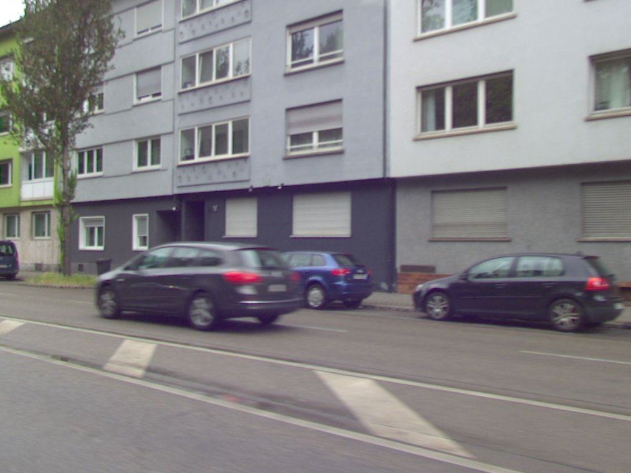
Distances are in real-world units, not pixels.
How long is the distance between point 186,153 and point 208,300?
53.9 feet

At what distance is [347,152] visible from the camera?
20.0 metres

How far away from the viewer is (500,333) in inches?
408

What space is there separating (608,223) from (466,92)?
707 cm

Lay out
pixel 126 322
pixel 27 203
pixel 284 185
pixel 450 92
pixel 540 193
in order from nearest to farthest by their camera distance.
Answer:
pixel 126 322, pixel 540 193, pixel 450 92, pixel 284 185, pixel 27 203

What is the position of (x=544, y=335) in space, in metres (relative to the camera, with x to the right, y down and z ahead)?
(3.67, 1.54, 10.18)

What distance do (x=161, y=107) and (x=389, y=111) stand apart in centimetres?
1136

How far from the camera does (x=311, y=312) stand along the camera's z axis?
938cm

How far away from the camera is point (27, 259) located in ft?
107

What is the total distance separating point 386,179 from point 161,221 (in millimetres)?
11669

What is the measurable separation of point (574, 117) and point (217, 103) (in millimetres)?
13114

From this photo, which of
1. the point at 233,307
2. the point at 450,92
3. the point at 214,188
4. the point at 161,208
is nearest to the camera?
the point at 233,307

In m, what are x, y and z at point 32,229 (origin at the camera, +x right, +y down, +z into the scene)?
(-15.17, -0.37, 32.65)

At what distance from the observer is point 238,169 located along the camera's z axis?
22.9 metres

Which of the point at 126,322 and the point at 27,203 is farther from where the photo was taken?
the point at 27,203

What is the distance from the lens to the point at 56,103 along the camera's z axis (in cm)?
2329

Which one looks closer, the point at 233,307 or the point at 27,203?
the point at 233,307

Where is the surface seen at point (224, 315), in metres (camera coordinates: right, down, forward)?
(-1.45, 1.23, 9.84)

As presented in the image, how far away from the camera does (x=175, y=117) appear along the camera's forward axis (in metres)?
25.3

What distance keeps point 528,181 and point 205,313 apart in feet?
34.1

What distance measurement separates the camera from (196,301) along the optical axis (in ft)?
33.5

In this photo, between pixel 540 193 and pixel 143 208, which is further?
pixel 143 208

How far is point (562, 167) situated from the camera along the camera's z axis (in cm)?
1630
